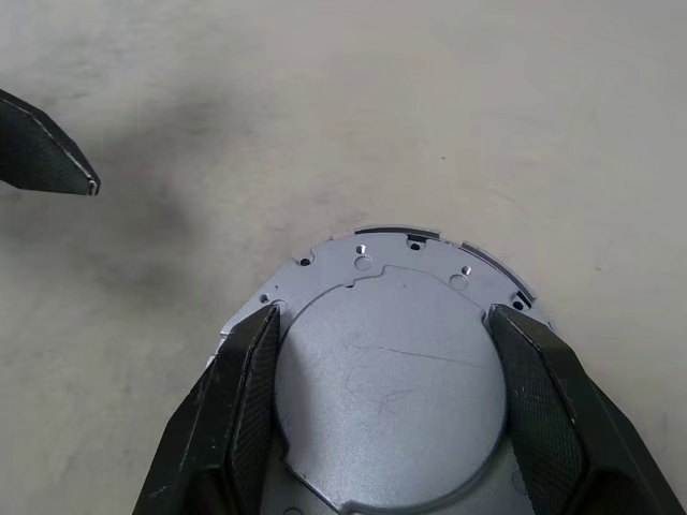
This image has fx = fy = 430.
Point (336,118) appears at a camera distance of 21 centimetres.
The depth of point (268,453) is 9 centimetres.
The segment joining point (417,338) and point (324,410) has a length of 3 centimetres.
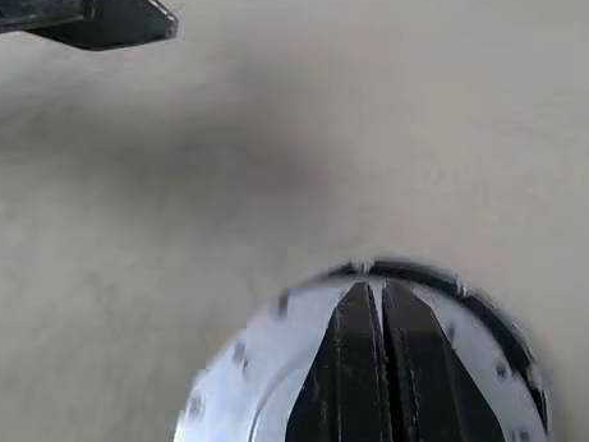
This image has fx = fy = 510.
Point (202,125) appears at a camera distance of 23 centimetres.
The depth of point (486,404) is 7 centimetres.
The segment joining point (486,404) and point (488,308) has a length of 10 centimetres.
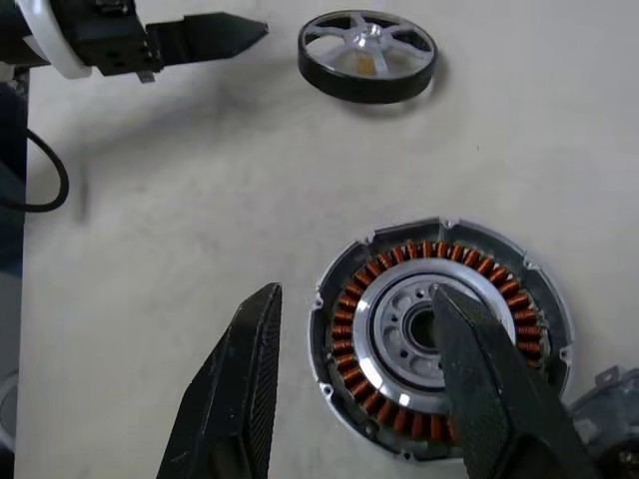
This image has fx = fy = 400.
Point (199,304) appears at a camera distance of 18 centimetres.
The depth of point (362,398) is 14 centimetres.
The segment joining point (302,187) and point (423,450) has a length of 13 centimetres.
